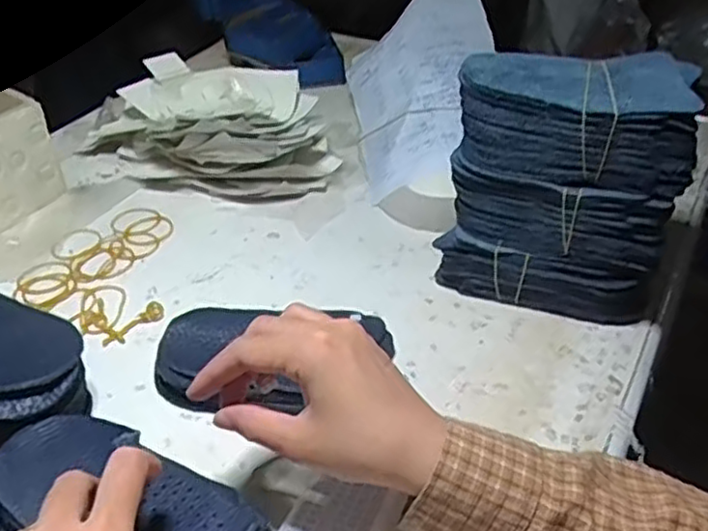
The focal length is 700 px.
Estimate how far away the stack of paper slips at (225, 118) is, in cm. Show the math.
Opposite edges: (88, 134), (341, 164)
True span ~ 24.2 cm
Apparent span = sqrt((341 - 88)**2 + (164 - 134)**2) = 255 px
Distance = focal length * true span / apparent span = 700 * 24.2 / 255 = 66.4 cm
